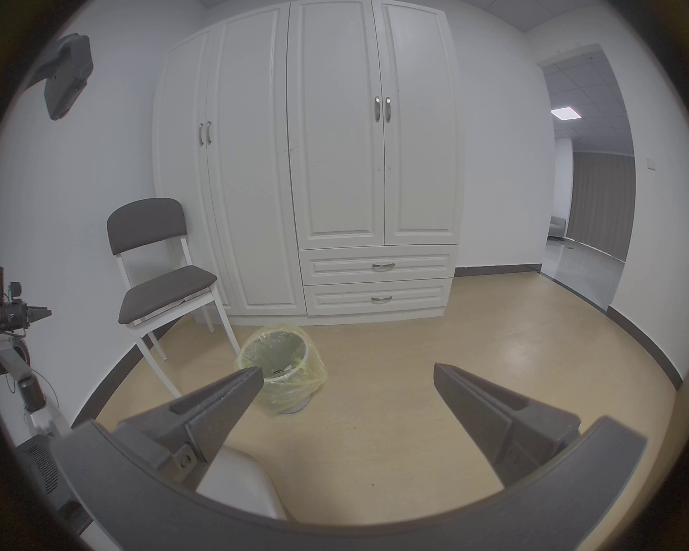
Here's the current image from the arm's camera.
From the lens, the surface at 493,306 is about 1081 mm away.
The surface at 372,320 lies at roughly 1027 mm from the camera.
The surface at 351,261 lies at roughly 876 mm from the camera.
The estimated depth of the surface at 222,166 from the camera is 672 mm.
